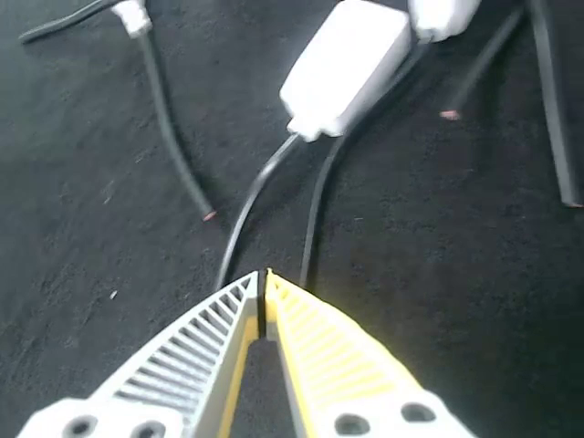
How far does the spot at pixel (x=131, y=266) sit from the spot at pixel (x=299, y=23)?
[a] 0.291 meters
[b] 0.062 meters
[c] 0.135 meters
c
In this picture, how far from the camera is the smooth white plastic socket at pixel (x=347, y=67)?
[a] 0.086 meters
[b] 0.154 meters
b
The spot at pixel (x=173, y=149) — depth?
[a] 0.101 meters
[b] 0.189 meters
b
